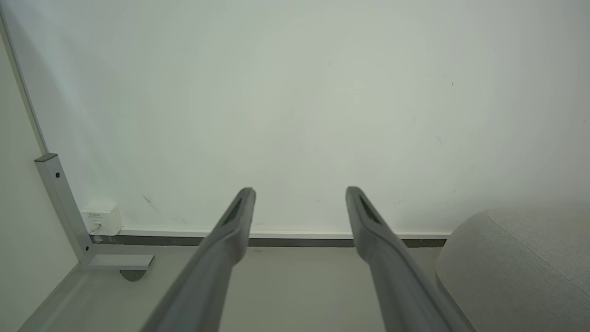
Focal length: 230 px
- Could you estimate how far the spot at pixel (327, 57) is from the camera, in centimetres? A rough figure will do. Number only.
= 57
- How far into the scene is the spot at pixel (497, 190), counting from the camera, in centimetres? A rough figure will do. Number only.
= 80
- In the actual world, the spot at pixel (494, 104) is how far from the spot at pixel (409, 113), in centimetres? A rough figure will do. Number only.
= 27
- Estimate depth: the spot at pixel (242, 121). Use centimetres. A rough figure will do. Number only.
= 62
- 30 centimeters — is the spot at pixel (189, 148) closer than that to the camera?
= nope
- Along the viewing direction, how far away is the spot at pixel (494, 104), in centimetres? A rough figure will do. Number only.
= 65
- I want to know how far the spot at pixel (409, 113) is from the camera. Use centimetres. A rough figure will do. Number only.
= 65
